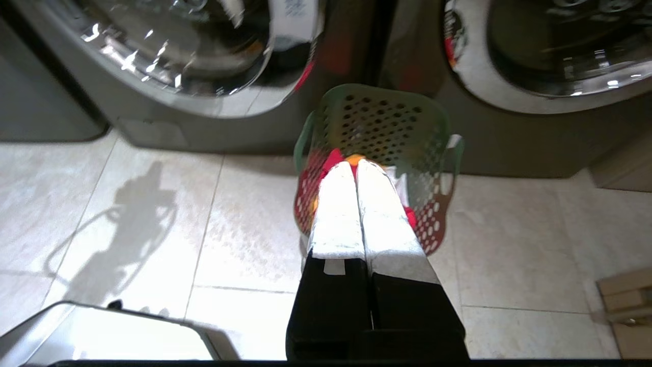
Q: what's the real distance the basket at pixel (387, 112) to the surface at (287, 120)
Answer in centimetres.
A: 26.5cm
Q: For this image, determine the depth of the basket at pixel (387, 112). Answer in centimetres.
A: 79.8cm
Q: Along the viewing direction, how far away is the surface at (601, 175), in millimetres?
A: 995mm
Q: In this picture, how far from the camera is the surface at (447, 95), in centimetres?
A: 74.1cm
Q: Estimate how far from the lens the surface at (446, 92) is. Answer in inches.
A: 28.9in
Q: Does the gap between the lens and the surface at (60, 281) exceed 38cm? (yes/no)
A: Yes
